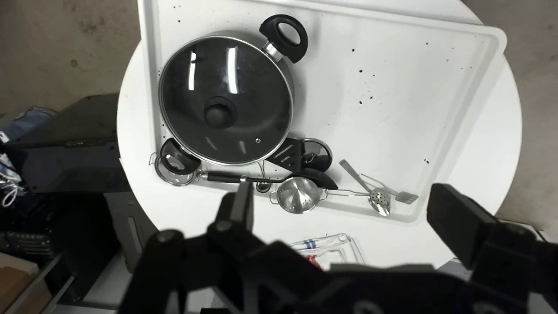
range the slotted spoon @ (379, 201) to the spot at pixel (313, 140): 7.8 inches
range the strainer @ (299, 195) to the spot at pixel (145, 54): 17.2 inches
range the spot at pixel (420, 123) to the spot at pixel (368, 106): 4.3 inches
